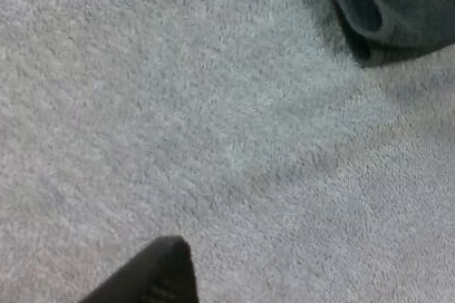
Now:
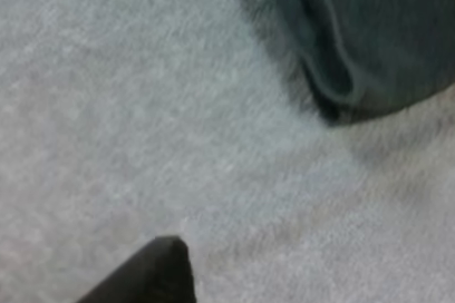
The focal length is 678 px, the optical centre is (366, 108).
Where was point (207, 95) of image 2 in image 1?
[247, 34]
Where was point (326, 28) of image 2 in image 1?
out of view
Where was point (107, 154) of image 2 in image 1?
[156, 85]
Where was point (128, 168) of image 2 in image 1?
[176, 98]
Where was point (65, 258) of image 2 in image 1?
[120, 176]
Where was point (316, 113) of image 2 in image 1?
[349, 54]
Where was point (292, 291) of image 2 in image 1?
[331, 214]
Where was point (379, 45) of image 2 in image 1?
out of view
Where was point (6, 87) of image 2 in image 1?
[63, 23]
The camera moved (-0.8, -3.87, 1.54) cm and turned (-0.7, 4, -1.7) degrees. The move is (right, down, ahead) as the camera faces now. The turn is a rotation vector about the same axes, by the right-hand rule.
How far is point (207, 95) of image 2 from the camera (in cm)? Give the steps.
Match in image 1: (247, 34)
Lens distortion: small
Corrected for the turn = (247, 34) rotated by (0.7, -4, 1.7) degrees = (200, 20)
Disparity in y = 20 − 95 = -75 px
Pixels from centre = 20 − 108 = -88 px
Depth = (focal length × move down − pixels from centre × move ahead) / disparity = (678 × (-3.87) − (-88) × 1.54) / (-75) = (-2623.86 − (-135.52)) / (-75) = -2488.34 / (-75) = 33.2 cm
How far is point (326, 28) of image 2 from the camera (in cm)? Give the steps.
Match in image 1: out of view, so can't triangulate
Depth by eye ≈ 36.1 cm
